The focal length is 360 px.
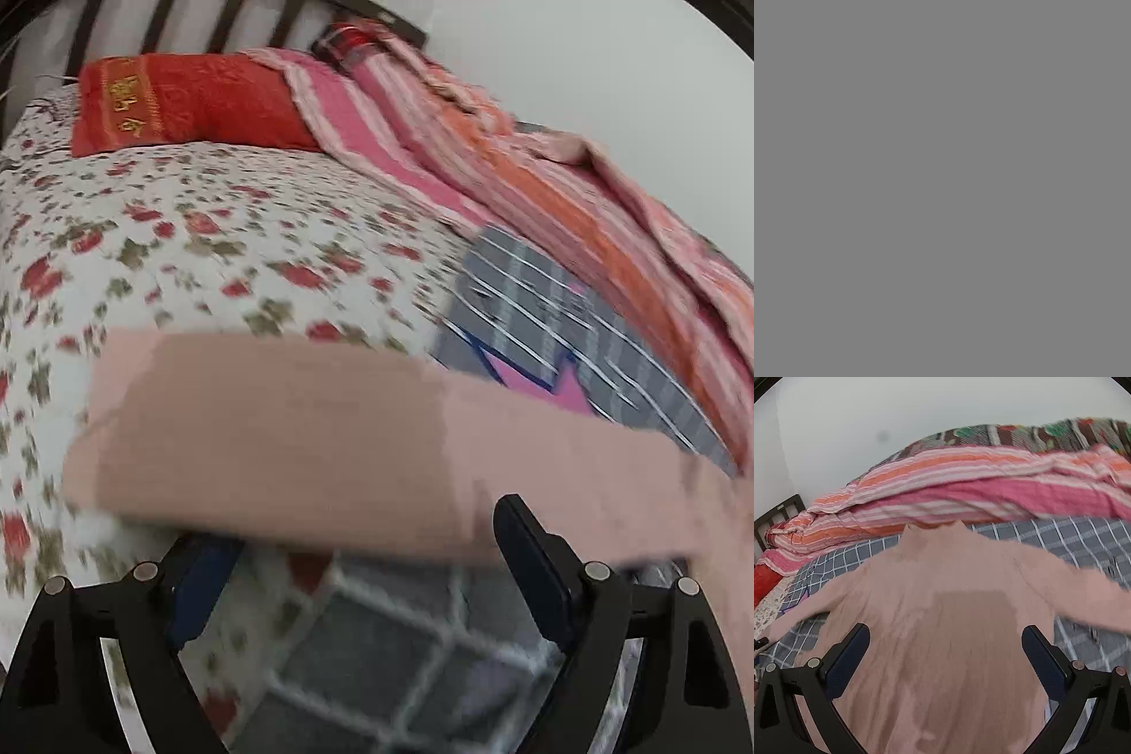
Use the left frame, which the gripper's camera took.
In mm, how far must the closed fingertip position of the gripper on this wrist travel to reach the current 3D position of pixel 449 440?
35

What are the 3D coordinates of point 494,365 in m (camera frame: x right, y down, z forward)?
(0.067, -0.007, 0.195)

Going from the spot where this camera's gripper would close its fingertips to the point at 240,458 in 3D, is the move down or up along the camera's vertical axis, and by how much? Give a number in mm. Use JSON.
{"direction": "up", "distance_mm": 21}

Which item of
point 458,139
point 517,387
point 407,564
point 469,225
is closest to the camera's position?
point 407,564

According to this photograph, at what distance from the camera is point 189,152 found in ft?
0.868

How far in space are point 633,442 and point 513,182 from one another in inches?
13.73

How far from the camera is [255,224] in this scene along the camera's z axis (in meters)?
0.198

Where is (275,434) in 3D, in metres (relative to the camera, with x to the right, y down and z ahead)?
(-0.031, 0.017, 0.104)

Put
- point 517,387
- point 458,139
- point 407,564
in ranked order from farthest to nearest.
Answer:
point 458,139, point 517,387, point 407,564

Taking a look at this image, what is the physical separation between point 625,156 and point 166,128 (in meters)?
0.777

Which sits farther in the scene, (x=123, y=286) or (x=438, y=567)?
(x=123, y=286)

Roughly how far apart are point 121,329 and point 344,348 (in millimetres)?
89

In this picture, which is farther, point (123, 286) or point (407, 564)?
point (123, 286)

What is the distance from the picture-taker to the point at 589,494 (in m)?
0.143

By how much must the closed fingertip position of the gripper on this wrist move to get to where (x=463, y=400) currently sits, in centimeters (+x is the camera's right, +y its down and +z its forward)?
(3.8, -3.4, 2.0)

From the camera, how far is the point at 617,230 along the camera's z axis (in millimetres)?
337

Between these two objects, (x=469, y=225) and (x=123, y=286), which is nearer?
(x=123, y=286)

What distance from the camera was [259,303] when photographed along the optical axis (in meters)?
0.149

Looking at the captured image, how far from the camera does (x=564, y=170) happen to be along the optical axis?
371 millimetres

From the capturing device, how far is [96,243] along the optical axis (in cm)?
13.3

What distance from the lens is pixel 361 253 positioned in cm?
22.2

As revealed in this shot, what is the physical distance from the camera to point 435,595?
0.092 m

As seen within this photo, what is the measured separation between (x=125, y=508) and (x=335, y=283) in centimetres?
14.6

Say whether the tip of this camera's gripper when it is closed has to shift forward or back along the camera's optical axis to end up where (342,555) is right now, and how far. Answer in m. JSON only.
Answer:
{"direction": "back", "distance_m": 0.037}

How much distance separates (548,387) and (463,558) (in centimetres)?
14.7

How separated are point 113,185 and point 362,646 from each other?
30.7 cm

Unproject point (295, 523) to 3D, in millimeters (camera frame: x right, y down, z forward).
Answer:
(-22, 39, 89)
